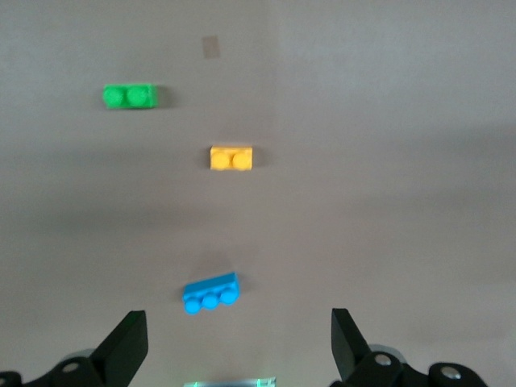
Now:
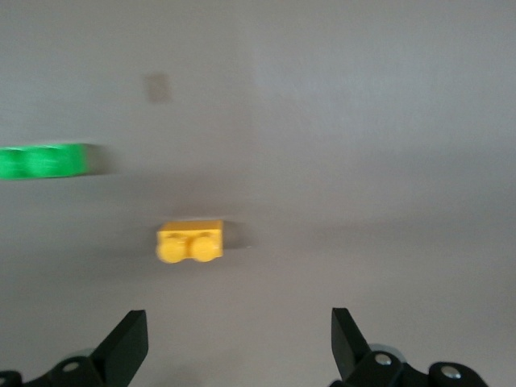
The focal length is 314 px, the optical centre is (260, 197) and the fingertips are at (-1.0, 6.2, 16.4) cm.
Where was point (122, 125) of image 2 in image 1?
[185, 73]
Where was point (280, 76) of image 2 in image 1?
[298, 41]
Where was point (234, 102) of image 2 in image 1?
[264, 60]
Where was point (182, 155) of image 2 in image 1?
[226, 97]
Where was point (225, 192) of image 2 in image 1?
[254, 126]
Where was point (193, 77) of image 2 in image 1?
[236, 40]
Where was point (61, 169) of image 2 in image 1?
[143, 102]
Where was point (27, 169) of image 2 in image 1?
[121, 101]
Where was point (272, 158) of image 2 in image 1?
[289, 103]
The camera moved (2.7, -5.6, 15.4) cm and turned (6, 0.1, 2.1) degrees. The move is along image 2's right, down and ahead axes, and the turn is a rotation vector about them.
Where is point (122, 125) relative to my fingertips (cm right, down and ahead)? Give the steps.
Same point in image 1: (185, 73)
Lens distortion: small
Without the rotation = (185, 73) rotated by (-6, -0.1, -2.1) degrees = (183, 112)
Parallax in x = 183 - 122 = 61 px
Pixels from centre = 183 - 260 = -77 px
Depth = (focal length * move right - pixels from centre * move ahead) / parallax = (314 * 2.7 - (-77) * 15.4) / 61 = (847.8 - (-1185.8)) / 61 = 2033.6 / 61 = 33.3 cm
Right of the camera = (x - centre x) * depth / focal length = (122 - 260) * 33.3 / 314 = -14.6 cm
Down from the camera = (y - centre y) * depth / focal length = (125 - 197) * 33.3 / 314 = -7.6 cm
From the fingertips = (right, down, depth) - fingertips = (-14.6, -7.6, 33.3) - (-1.0, 6.2, 16.4) = (-13.6, -13.8, 16.9) cm
Would closing now pinch that exact spot? no
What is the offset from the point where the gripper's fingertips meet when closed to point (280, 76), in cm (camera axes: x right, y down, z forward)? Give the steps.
Same point in image 1: (298, 41)
Lens distortion: small
Without the rotation = (298, 41) rotated by (-6, -0.1, -2.1) degrees = (291, 79)
Parallax in x = 291 - 280 = 11 px
Pixels from centre = 291 - 260 = 31 px
Depth = (focal length * move right - pixels from centre * move ahead) / parallax = (314 * 2.7 - 31 * 15.4) / 11 = (847.8 - 477.4) / 11 = 370.4 / 11 = 33.7 cm
Right of the camera = (x - centre x) * depth / focal length = (280 - 260) * 33.7 / 314 = 2.1 cm
Down from the camera = (y - centre y) * depth / focal length = (76 - 197) * 33.7 / 314 = -13.0 cm
From the fingertips = (right, down, depth) - fingertips = (2.1, -13.0, 33.7) - (-1.0, 6.2, 16.4) = (3.1, -19.2, 17.3) cm
Would closing now pinch that exact spot? no
